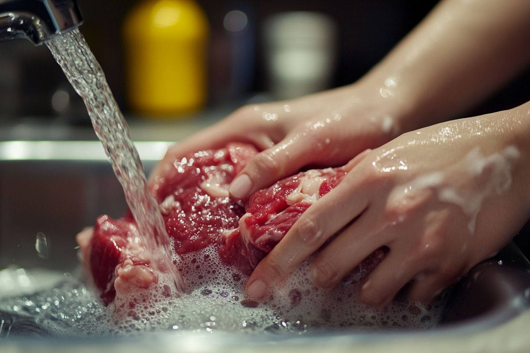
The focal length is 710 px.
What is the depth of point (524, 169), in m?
0.40
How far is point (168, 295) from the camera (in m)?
0.43
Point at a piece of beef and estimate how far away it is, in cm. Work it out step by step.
Pixel: (204, 217)
Opposite edges: (86, 260), (344, 171)
Size in the image = √((344 - 86)² + (260 - 171)²) = 273 px
Real size ≈ 17.5 cm
Distance = focal length × real size / size in the image = 710 × 17.5 / 273 = 45.5 cm
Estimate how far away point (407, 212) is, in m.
0.39
